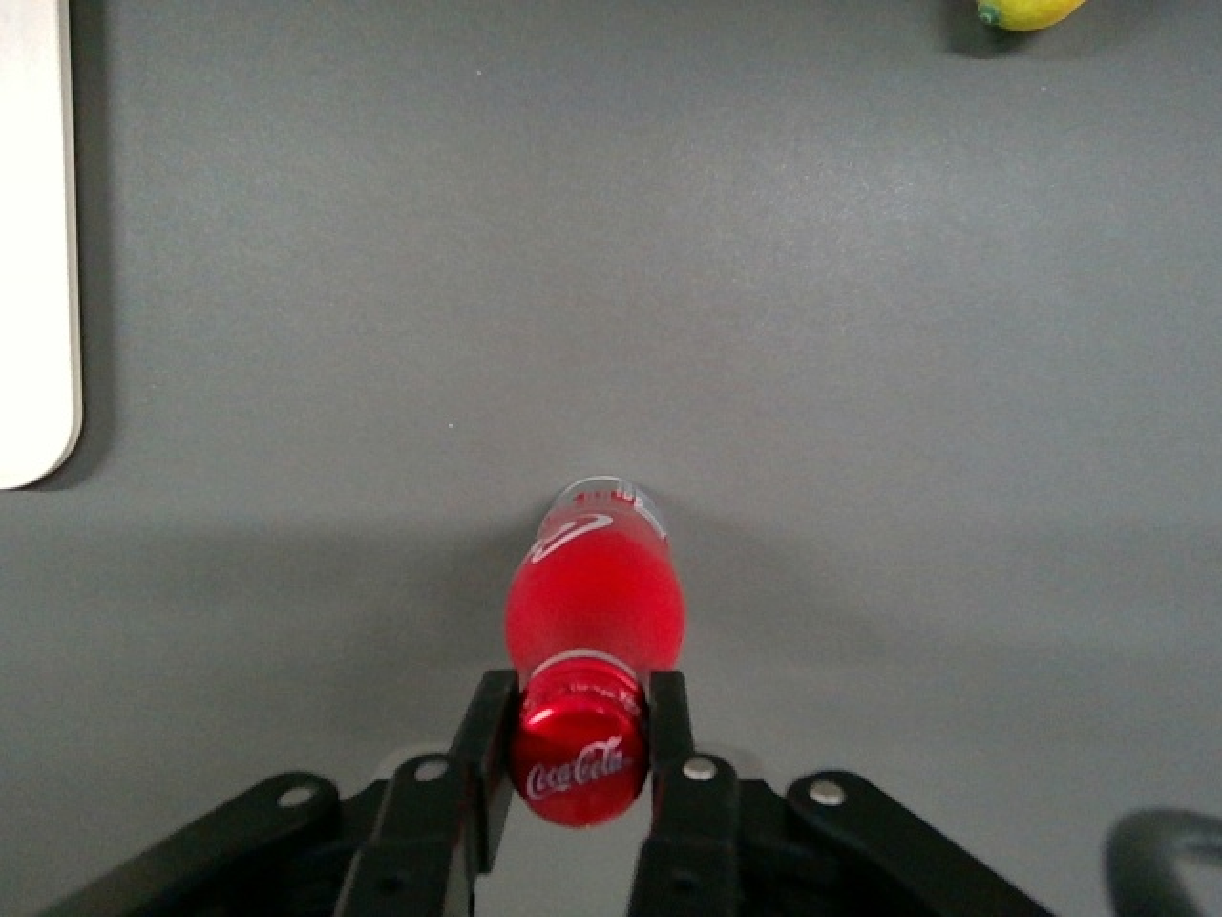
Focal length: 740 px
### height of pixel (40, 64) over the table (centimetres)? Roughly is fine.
0

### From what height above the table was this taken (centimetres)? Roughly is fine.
31

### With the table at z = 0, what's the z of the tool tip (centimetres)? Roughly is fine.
16

